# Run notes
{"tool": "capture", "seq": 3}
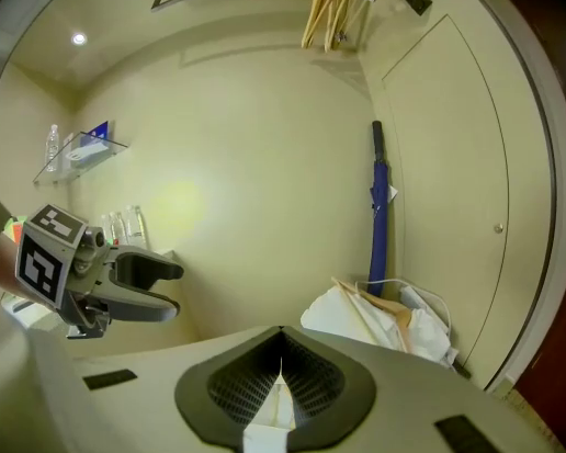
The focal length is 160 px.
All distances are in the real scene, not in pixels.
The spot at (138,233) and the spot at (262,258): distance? They're about 53.9 cm apart.
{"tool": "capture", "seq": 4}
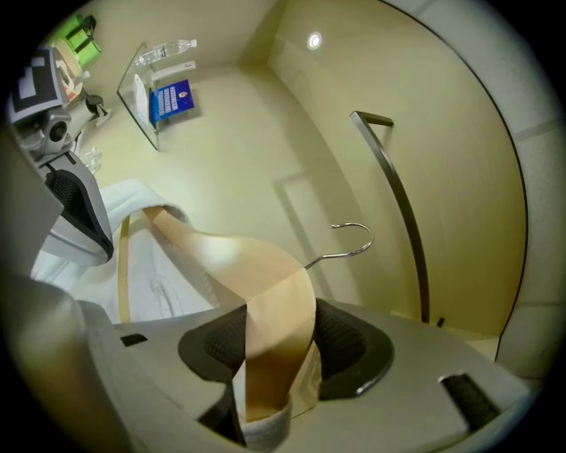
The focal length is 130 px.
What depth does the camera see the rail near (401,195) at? I'd say 22.9 cm.
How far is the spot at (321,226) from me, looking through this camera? The camera is 48.1 cm from the spot at (321,226).
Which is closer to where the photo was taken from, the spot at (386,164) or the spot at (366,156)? The nearer one is the spot at (386,164).
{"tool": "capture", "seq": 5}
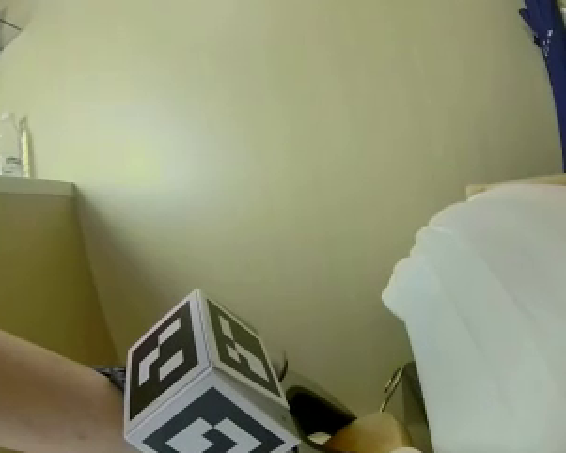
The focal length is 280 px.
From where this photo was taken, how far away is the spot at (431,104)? 39.5 cm from the camera.
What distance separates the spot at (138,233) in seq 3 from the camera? It's roughly 57.6 cm from the lens.
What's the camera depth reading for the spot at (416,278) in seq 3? The depth is 47.6 cm.
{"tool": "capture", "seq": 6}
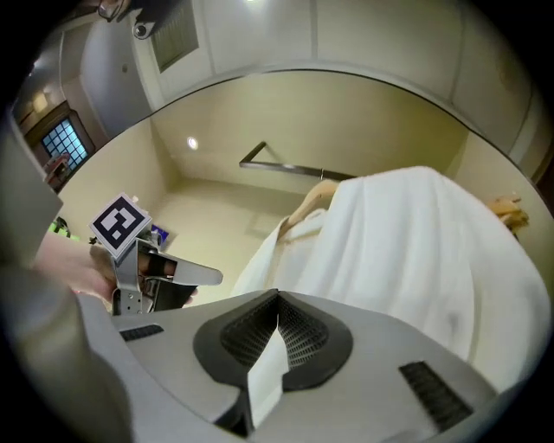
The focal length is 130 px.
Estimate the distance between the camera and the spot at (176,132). It's about 59.5 cm away.
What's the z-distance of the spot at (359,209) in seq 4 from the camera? Depth: 54.9 cm.
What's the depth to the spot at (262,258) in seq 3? Approximately 62.3 cm.
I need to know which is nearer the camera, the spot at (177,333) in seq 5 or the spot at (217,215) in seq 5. That's the spot at (177,333) in seq 5.
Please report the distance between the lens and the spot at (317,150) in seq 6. Depth: 49.3 cm.
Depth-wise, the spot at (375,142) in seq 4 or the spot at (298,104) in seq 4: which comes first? The nearer one is the spot at (375,142) in seq 4.
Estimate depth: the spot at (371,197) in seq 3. Approximately 61.3 cm.
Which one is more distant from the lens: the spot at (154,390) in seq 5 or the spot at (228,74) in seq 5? The spot at (228,74) in seq 5, by depth.
